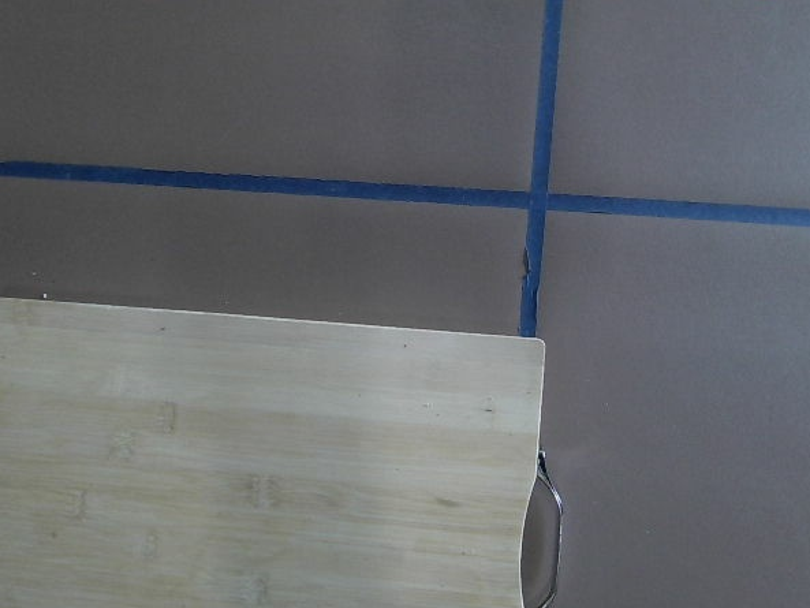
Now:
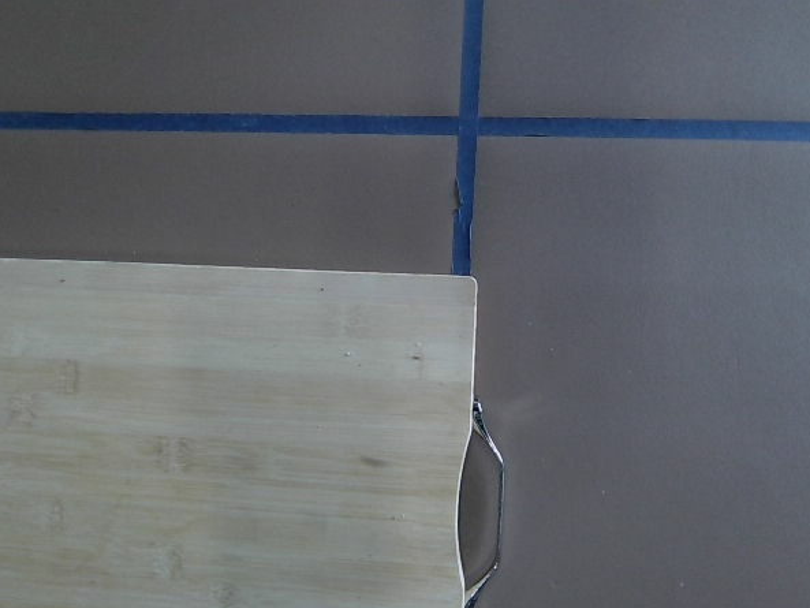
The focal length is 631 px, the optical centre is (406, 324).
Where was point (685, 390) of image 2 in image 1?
[723, 444]
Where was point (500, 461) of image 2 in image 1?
[559, 503]
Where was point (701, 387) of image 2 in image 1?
[737, 442]
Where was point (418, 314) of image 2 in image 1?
[491, 371]
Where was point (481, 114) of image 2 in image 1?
[550, 190]
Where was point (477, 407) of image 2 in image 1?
[541, 456]
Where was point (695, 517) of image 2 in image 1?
[728, 556]
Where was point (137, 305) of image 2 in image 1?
[232, 353]
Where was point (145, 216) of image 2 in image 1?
[238, 270]
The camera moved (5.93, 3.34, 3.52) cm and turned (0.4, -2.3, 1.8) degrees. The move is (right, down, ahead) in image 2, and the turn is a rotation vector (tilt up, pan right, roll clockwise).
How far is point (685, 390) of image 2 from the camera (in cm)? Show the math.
Same point in image 1: (723, 444)
Lens distortion: small
Without the rotation = (723, 444) rotated by (-0.4, 2.3, -1.8) degrees = (760, 441)
Parallax in x = 760 - 685 = 75 px
Pixels from centre = 760 - 406 = 354 px
Depth = (focal length · move right - pixels from centre · move ahead) / parallax = (631 · 5.93 - 354 · 3.52) / 75 = (3741.83 - 1246.08) / 75 = 2495.75 / 75 = 33.3 cm
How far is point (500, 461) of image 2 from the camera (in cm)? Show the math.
Same point in image 1: (559, 503)
Lens distortion: small
Without the rotation = (559, 503) rotated by (-0.4, 2.3, -1.8) degrees = (592, 504)
Parallax in x = 592 - 500 = 92 px
Pixels from centre = 592 - 406 = 186 px
Depth = (focal length · move right - pixels from centre · move ahead) / parallax = (631 · 5.93 - 186 · 3.52) / 92 = (3741.83 - 654.72) / 92 = 3087.11 / 92 = 33.6 cm
